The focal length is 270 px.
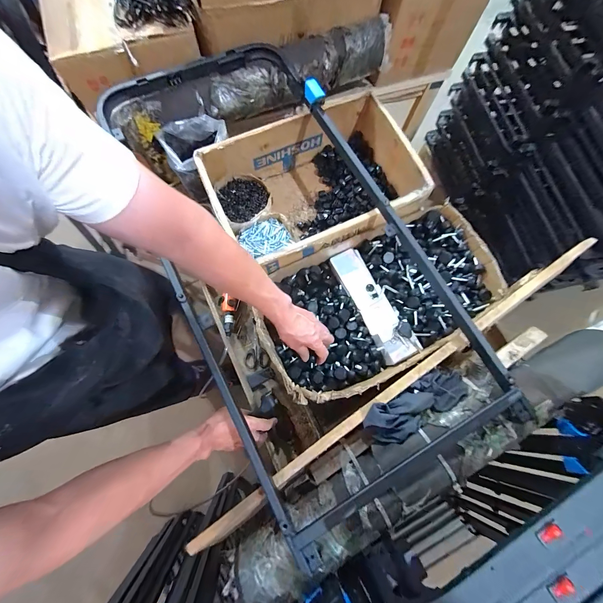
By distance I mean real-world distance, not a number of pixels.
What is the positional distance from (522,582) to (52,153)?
0.64m

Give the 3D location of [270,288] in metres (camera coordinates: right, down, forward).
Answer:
(-0.059, -0.024, 0.497)

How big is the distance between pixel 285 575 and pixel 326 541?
0.08 metres

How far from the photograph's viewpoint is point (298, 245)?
620 mm

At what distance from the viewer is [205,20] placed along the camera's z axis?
2.220 ft

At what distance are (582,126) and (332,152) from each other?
0.82 meters

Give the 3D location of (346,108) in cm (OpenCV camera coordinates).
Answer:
(13.4, -56.9, 78.5)

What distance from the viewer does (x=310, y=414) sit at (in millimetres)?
690

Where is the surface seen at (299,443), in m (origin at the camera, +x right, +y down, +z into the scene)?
(-0.006, 0.364, 0.684)

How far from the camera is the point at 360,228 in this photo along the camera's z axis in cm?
65.8

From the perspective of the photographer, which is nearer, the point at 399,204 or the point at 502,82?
the point at 399,204

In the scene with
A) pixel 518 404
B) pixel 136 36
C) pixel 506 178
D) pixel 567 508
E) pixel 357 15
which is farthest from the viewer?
pixel 506 178

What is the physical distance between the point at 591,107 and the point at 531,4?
0.50 m

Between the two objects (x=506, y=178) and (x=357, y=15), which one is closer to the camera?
(x=357, y=15)

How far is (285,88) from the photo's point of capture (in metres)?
0.75

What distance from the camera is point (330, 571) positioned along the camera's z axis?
44.6 centimetres

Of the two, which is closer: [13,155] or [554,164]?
[13,155]

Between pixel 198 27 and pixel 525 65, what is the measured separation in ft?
4.21

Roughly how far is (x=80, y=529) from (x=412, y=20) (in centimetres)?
138.3

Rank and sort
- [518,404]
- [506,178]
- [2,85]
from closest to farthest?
[2,85] → [518,404] → [506,178]

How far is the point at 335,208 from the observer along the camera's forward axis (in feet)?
2.62

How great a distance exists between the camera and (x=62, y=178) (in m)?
0.24

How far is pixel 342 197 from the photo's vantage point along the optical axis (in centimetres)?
79.9
